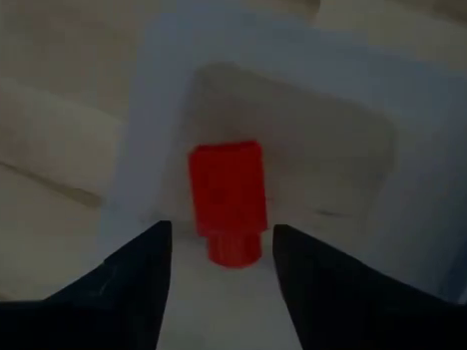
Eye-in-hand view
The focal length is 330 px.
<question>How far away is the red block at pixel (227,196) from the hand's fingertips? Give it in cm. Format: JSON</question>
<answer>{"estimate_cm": 4.0}</answer>
